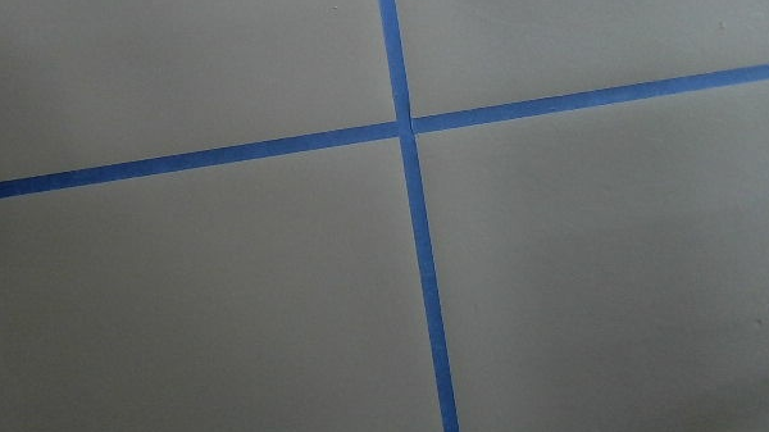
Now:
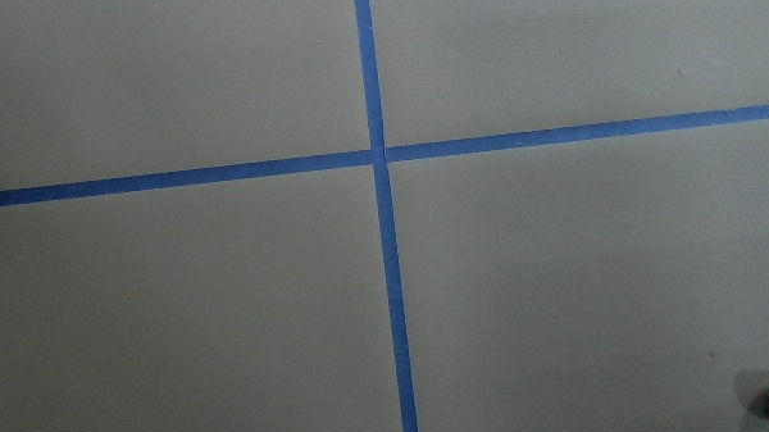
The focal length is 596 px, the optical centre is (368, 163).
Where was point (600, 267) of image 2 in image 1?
[642, 235]
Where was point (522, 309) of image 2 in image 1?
[561, 283]
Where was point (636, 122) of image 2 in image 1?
[676, 80]
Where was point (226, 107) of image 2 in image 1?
[239, 81]
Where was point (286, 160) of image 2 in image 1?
[306, 136]
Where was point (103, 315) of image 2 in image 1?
[119, 309]
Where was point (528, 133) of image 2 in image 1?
[563, 97]
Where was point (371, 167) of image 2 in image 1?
[397, 139]
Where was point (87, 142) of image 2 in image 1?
[92, 126]
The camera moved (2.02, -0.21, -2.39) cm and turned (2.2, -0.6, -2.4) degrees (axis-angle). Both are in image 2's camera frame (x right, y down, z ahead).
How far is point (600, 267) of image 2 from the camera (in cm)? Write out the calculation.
Match in image 1: (642, 235)
Lens distortion: small
With the camera's turn undone = (642, 235) rotated by (-2.2, 0.6, 2.4) degrees = (647, 270)
Parallax in x = 647 - 600 = 47 px
Pixels from centre = 647 - 368 = 279 px
Depth = (focal length · move right - pixels from centre · move ahead) / parallax = (596 · 2.02 - 279 · (-2.39)) / 47 = (1203.92 - (-666.81)) / 47 = 1870.73 / 47 = 39.8 cm
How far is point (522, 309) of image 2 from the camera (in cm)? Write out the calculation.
Match in image 1: (561, 283)
Lens distortion: small
With the camera's turn undone = (561, 283) rotated by (-2.2, 0.6, 2.4) degrees = (564, 316)
Parallax in x = 564 - 522 = 42 px
Pixels from centre = 564 - 368 = 196 px
Depth = (focal length · move right - pixels from centre · move ahead) / parallax = (596 · 2.02 - 196 · (-2.39)) / 42 = (1203.92 - (-468.44)) / 42 = 1672.36 / 42 = 39.8 cm
